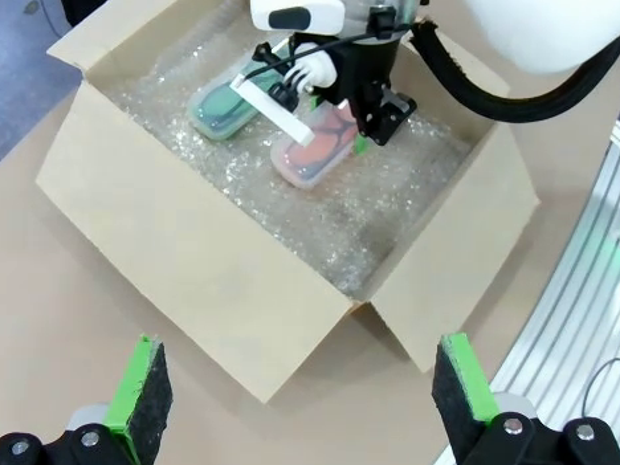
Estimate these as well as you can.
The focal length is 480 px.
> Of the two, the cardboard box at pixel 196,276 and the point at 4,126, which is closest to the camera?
cardboard box at pixel 196,276
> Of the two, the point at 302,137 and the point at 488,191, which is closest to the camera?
point at 302,137
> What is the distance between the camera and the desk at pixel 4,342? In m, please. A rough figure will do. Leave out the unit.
0.44
